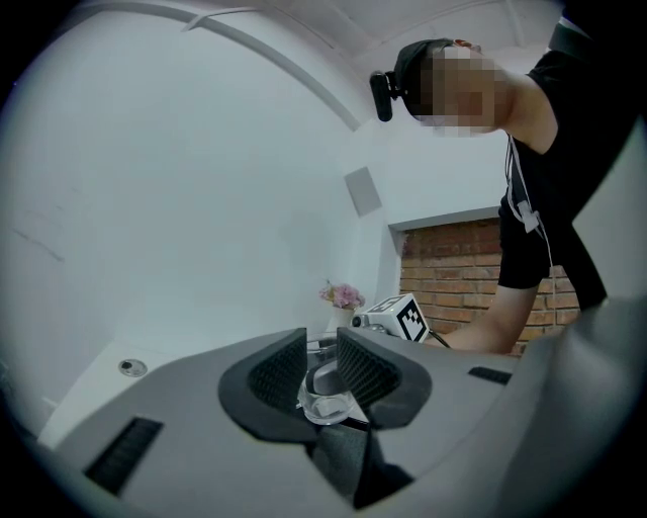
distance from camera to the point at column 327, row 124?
Judging by eye, the point at column 327, row 124 is 70.9 centimetres from the camera.
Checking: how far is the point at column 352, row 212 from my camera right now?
The point at column 352, row 212 sits 77.7 centimetres from the camera.
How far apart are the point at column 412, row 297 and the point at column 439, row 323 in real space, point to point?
The estimated distance from the point at column 439, row 323 to the point at column 412, row 297 is 56.3 centimetres.
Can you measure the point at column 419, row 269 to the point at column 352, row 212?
The 3D distance between the point at column 419, row 269 and the point at column 352, row 212 comes to 44.8 centimetres.
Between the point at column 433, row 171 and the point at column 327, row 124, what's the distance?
The point at column 433, row 171 and the point at column 327, row 124 sit about 62.9 centimetres from each other.
